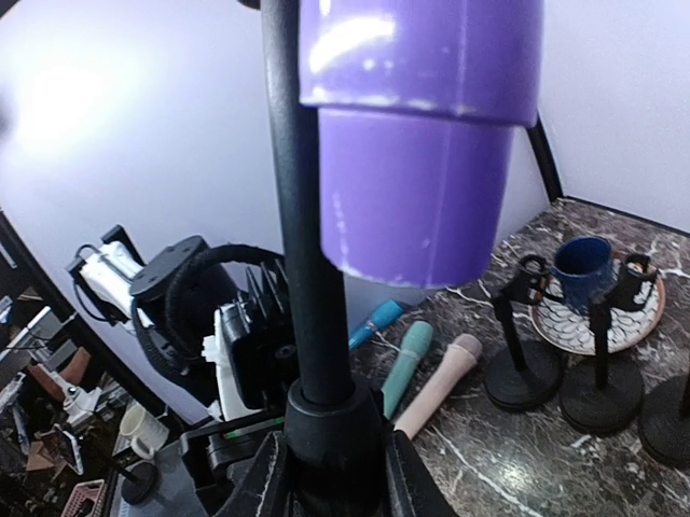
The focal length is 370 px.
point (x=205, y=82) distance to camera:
0.54 meters.
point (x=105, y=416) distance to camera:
1.00 meters.
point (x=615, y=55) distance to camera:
0.40 meters.
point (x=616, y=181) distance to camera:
0.56 meters.
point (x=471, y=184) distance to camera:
0.05 meters.
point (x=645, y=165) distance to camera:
0.47 meters.
